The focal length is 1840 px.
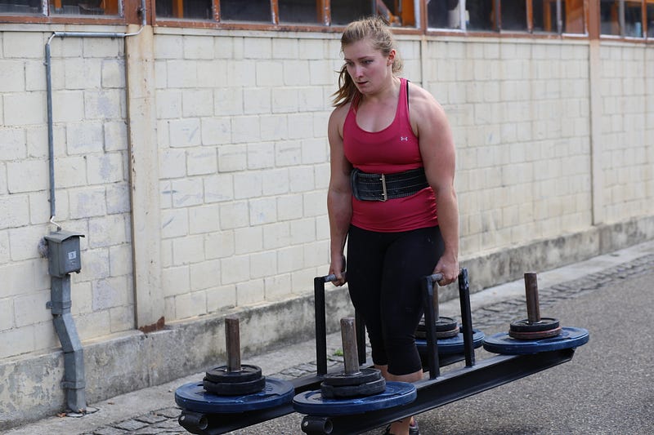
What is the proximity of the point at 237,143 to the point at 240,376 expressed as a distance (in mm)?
4879

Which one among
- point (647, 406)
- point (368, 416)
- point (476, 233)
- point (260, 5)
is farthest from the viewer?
point (476, 233)

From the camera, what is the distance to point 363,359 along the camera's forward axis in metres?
9.79

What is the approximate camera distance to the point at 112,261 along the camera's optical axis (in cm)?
1157

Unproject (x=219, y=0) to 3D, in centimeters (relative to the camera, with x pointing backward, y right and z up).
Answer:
(-1271, -74, 150)

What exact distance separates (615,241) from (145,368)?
9.93 metres

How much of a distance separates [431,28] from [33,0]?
240 inches

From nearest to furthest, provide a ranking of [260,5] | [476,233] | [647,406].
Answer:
[647,406] → [260,5] → [476,233]

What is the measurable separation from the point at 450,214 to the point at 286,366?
415cm

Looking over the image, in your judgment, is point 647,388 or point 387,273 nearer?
point 387,273

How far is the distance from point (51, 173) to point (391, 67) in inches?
115

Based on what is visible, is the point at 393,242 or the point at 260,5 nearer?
the point at 393,242

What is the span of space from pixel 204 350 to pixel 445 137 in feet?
14.0

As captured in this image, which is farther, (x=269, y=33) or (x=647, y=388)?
(x=269, y=33)

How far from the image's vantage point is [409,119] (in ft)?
27.9

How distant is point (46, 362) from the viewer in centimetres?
1072

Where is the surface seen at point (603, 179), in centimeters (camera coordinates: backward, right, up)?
(-2046, 308, 42)

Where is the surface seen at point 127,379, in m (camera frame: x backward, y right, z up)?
(-11.47, -1.25, -1.02)

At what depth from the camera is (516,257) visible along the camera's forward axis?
17.7 m

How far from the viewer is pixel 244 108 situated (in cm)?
1305

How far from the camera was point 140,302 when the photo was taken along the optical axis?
38.7 feet

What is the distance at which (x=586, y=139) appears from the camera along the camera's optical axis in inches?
784

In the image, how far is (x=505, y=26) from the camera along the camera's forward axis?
1794 cm
